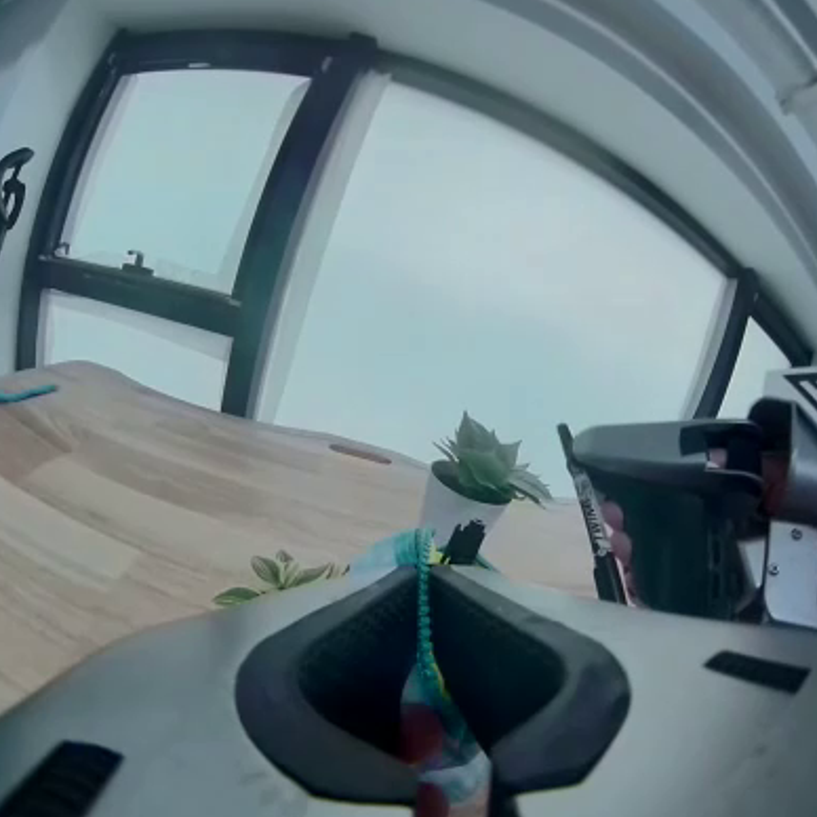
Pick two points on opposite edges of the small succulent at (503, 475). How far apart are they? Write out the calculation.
Actual size ≈ 13.7 cm
Endpoints: (446, 444), (547, 500)
Size in the image = √((547 - 446)² + (500 - 444)²) = 115 px
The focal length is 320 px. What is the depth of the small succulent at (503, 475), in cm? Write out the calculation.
Depth = focal length · actual size / size in the image = 320 · 13.7 / 115 = 38.1 cm
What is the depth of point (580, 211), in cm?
86.1
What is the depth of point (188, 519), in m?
0.29
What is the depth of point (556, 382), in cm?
100.9
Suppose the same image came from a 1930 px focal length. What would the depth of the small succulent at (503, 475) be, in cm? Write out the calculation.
Depth = focal length · actual size / size in the image = 1930 · 13.7 / 115 = 229.9 cm
